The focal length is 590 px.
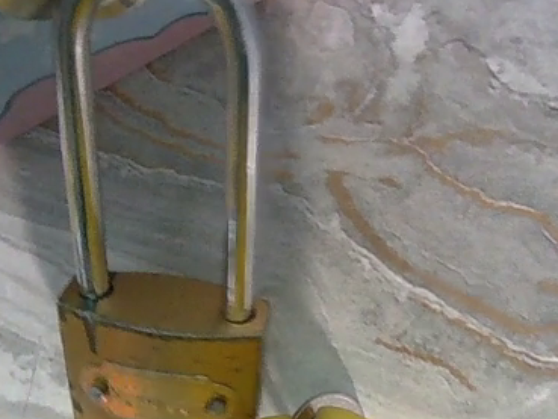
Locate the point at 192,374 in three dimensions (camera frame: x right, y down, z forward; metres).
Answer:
(-0.012, 0.023, 0.083)

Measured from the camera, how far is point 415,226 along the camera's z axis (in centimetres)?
10.0

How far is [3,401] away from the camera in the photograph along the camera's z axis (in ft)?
0.35

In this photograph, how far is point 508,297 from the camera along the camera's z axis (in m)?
0.10

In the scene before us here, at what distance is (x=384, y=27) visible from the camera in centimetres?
10.1

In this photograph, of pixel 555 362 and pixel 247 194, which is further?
pixel 555 362

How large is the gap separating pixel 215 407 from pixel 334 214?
37mm

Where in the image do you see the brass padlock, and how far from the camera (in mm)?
(164, 377), 83 mm

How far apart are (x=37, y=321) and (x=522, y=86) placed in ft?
0.31

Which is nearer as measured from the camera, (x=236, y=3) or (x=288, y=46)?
(x=236, y=3)

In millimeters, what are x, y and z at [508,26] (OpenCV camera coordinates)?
(39, -31, 99)

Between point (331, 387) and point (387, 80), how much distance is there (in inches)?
2.10

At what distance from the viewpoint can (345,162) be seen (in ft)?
0.33

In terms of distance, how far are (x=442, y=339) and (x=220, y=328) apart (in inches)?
1.58

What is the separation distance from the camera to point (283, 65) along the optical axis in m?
0.10

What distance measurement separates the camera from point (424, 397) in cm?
9.9

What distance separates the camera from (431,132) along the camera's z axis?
100mm
